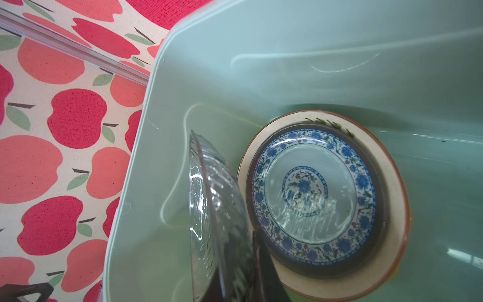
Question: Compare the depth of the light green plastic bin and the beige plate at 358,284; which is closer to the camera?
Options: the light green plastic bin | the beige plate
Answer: the light green plastic bin

